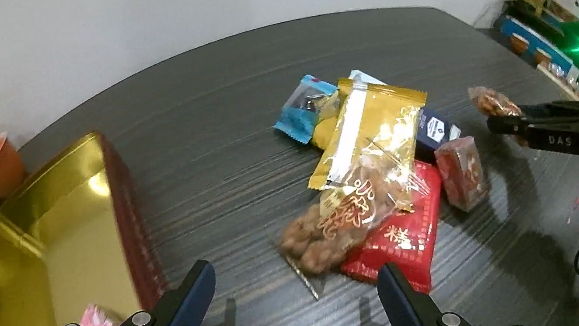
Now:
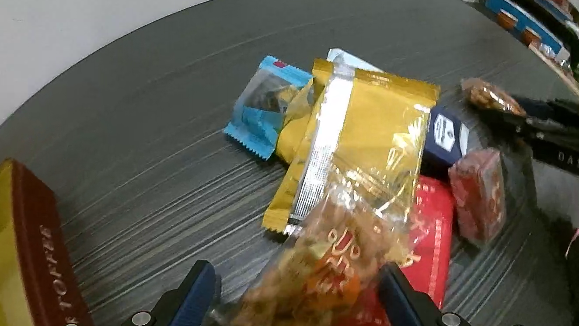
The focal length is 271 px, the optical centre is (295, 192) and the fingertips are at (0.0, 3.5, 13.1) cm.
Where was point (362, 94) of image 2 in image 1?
[373, 101]
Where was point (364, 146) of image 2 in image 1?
[374, 134]
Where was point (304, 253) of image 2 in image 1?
[337, 191]
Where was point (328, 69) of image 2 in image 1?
[349, 84]
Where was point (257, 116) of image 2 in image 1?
[299, 114]
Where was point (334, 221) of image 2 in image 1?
[359, 175]
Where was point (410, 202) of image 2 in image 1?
[408, 170]
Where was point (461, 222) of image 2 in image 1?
[448, 192]
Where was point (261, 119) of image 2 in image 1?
[302, 116]
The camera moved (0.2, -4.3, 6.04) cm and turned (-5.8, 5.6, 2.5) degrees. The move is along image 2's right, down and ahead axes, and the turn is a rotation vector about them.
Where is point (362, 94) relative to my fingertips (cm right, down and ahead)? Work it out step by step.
In image 1: (373, 101)
Lens distortion: too large to triangulate
Depth by eye ≈ 13.0 cm
Right of the camera ≈ 3.5 cm
Down from the camera ≈ -5.1 cm
Offset = (right, down, depth) - fingertips = (3.5, -5.1, 13.0) - (0.0, 3.5, 13.1) = (3.5, -8.6, -0.1) cm
If I closed now, would that point be between the fingertips? no
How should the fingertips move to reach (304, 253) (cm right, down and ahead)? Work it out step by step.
In image 1: (337, 191)
Lens distortion: small
Without the rotation = (337, 191) rotated by (5.8, -5.6, -2.5) degrees = (310, 162)
Parallax in y = 162 - 253 = -91 px
Pixels from centre = 162 - 192 = -30 px
Depth = (focal length · move down - pixels from centre · move ahead) / parallax = (271 · (-4.3) - (-30) · 6.04) / (-91) = (-1165.3 - (-181.2)) / (-91) = -984.1 / (-91) = 10.8 cm
Right of the camera = (x - centre x) · depth / focal length = (304 - 295) · 10.8 / 271 = 0.4 cm
Down from the camera = (y - centre y) · depth / focal length = (253 - 192) · 10.8 / 271 = 2.4 cm
Offset = (right, down, depth) - fingertips = (0.4, 2.4, 10.8) - (0.0, 3.5, 13.1) = (0.4, -1.1, -2.3) cm
If I closed now, would that point be between the fingertips? maybe
